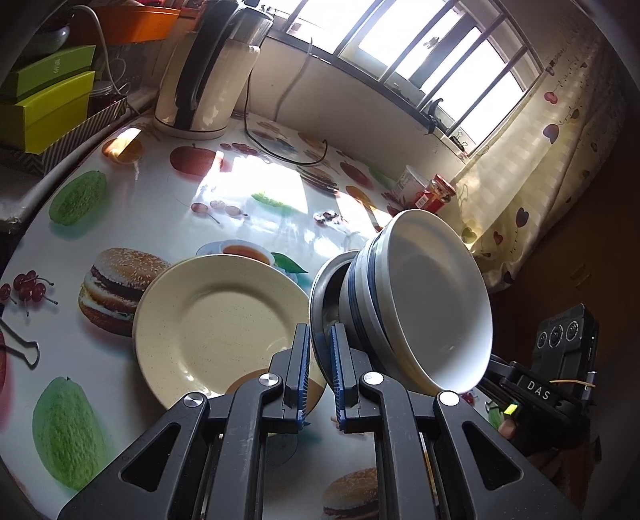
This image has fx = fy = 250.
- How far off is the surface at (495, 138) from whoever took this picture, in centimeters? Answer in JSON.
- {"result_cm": 50.5}
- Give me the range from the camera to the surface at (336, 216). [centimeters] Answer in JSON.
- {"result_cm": 38.7}
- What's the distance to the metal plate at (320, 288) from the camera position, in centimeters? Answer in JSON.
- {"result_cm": 13.2}
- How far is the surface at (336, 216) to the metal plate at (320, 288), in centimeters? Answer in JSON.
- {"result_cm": 27.3}
